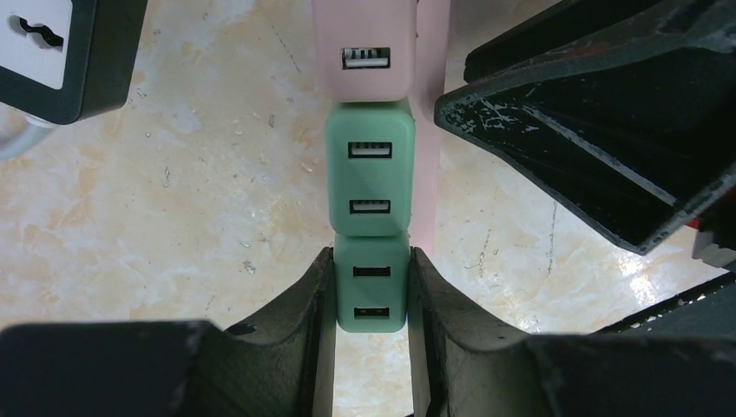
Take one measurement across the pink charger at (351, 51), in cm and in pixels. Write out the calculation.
Real span ≈ 2.5 cm
Edges: (316, 51), (414, 51)
Span in the image = 414 - 316 = 98 px
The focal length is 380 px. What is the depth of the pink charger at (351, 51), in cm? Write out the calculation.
Depth = focal length × real span / span in the image = 380 × 2.5 / 98 = 9.7 cm
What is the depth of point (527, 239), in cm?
20.6
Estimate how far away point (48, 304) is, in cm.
22.1
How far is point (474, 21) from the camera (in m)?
0.157
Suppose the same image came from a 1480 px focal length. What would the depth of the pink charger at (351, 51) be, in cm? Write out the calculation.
Depth = focal length × real span / span in the image = 1480 × 2.5 / 98 = 37.8 cm
